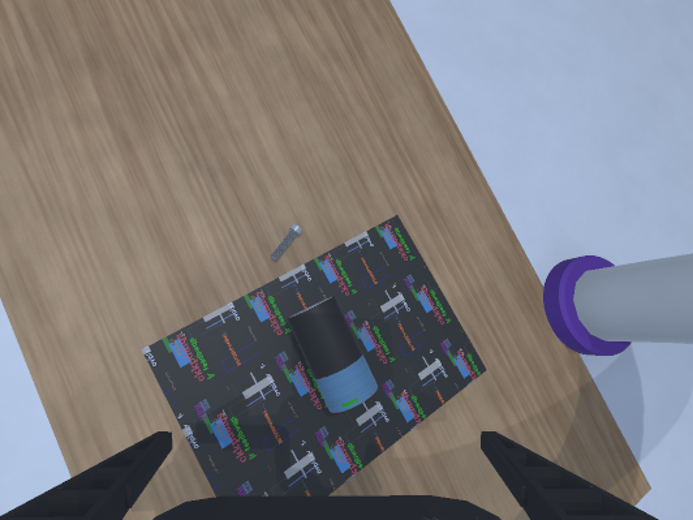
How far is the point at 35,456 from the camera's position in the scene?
0.21 m

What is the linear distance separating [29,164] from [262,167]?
0.16 meters

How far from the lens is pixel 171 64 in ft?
0.93

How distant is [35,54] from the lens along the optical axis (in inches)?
9.97

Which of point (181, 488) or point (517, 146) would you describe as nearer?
point (181, 488)

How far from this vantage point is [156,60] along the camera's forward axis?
0.28 meters

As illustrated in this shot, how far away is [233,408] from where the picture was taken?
0.723 feet

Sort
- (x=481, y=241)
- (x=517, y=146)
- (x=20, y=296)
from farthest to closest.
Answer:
(x=517, y=146) > (x=481, y=241) > (x=20, y=296)

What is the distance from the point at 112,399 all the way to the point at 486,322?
28.6 centimetres

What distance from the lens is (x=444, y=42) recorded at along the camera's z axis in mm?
373

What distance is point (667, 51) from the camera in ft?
1.58

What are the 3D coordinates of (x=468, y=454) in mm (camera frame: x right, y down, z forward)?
(94, 151, 296)

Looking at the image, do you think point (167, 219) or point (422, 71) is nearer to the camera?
point (167, 219)

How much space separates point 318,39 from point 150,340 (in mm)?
288

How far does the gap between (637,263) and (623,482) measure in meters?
0.19

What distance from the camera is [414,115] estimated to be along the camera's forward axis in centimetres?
34.4

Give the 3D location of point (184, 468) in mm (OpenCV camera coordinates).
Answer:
(-104, 133, 235)
